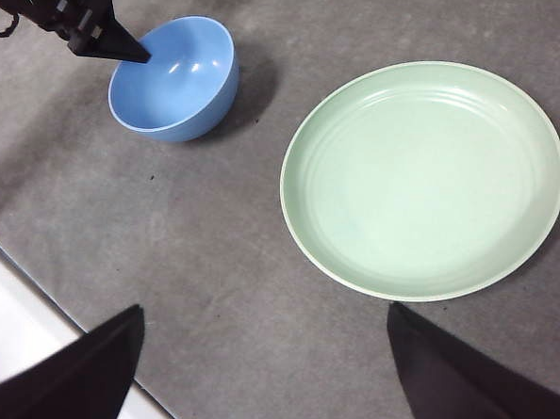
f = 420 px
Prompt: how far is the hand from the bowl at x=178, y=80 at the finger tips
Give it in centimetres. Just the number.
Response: 40.7

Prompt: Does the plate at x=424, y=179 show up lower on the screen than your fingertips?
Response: no

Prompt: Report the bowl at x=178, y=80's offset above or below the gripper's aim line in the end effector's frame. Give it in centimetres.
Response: 4.1 up

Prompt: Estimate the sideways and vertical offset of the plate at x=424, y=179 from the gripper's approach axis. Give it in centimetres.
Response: 12.5 right and 2.3 down

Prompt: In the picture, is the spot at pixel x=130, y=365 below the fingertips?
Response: yes

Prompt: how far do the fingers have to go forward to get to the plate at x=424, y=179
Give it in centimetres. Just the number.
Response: 21.9

